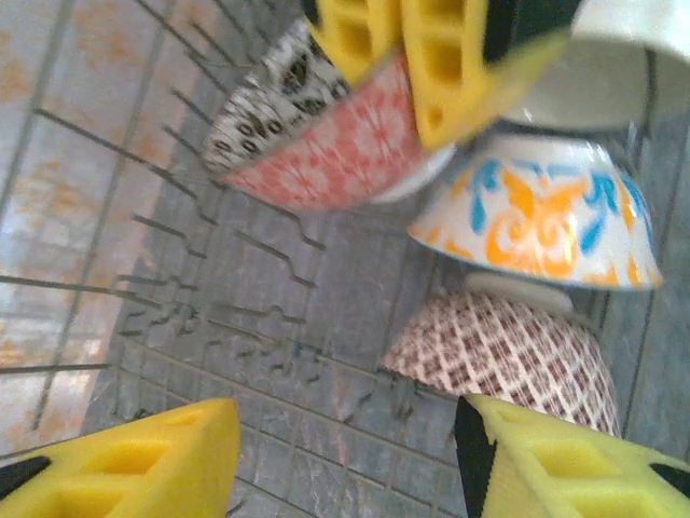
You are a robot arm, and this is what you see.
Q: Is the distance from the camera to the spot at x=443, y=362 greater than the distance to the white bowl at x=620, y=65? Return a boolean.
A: false
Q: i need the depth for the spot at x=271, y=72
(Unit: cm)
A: Around 19.2 centimeters.
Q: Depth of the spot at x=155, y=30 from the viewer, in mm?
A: Roughly 403 millimeters from the viewpoint.
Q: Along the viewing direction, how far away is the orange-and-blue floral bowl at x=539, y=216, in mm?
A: 172 millimeters.
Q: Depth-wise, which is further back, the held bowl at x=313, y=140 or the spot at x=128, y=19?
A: I'd go with the spot at x=128, y=19.
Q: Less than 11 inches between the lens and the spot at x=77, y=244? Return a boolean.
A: false
